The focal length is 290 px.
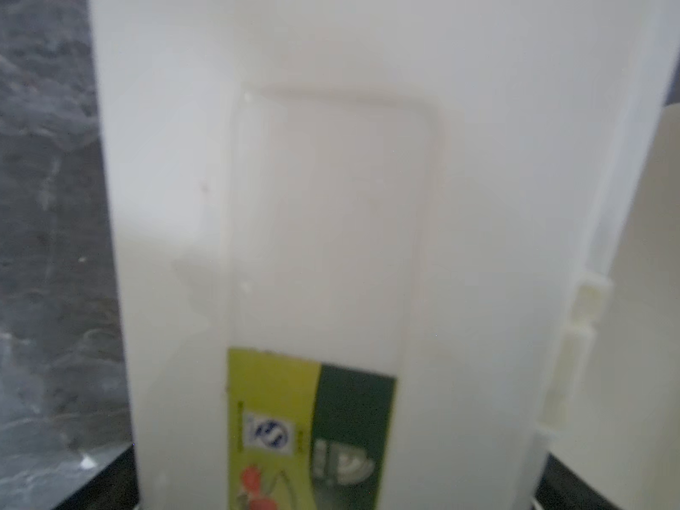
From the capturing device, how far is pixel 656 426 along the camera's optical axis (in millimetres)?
100

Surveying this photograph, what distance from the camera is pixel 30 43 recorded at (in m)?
0.063

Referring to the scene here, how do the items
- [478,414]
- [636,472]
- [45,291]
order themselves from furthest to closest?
[636,472]
[45,291]
[478,414]

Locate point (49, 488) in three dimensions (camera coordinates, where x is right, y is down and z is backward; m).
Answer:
(-0.086, 0.064, -0.086)

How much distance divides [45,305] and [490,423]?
0.348 ft

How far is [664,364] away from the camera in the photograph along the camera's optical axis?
104 mm

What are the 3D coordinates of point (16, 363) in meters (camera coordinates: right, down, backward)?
(-0.084, 0.026, -0.076)

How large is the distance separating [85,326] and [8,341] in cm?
1.7

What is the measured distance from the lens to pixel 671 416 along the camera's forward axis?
9.8 cm

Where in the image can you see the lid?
(336, 221)

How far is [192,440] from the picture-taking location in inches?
2.28

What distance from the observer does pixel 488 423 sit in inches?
2.01

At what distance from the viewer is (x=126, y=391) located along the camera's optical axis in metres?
0.085

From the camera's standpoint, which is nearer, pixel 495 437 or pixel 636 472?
pixel 495 437

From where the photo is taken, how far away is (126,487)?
0.065 metres

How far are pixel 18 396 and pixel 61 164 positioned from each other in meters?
0.059

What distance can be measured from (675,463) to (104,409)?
0.183m
